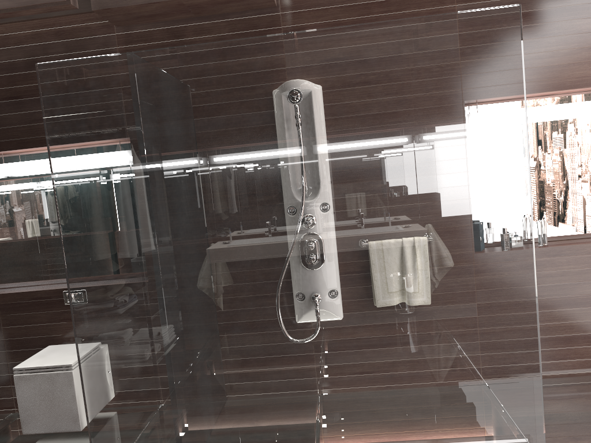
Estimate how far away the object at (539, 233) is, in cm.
314.9
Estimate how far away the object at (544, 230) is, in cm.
316.6
